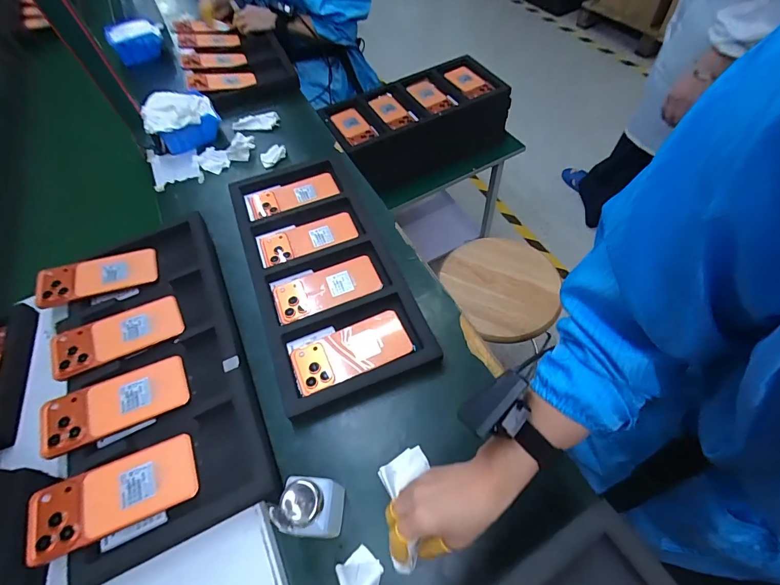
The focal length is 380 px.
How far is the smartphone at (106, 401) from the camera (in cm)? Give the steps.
Edges: (40, 434), (187, 375)
True span parallel to the image plane ~ 20.1 cm
Span in pixels = sqrt((187 - 40)**2 + (434 - 375)**2) = 158 px
Distance = focal length * true span / span in pixels = 380 * 20.1 / 158 = 48.3 cm
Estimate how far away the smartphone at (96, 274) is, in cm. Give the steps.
Edges: (35, 291), (157, 264)
True span parallel to the image plane ~ 19.6 cm
Span in pixels = sqrt((157 - 35)**2 + (291 - 264)**2) = 125 px
Distance = focal length * true span / span in pixels = 380 * 19.6 / 125 = 59.6 cm
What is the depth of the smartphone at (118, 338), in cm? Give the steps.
Edges: (52, 361), (180, 310)
True span parallel to the image plane ~ 20.2 cm
Span in pixels = sqrt((180 - 52)**2 + (361 - 310)**2) = 138 px
Distance = focal length * true span / span in pixels = 380 * 20.2 / 138 = 55.6 cm
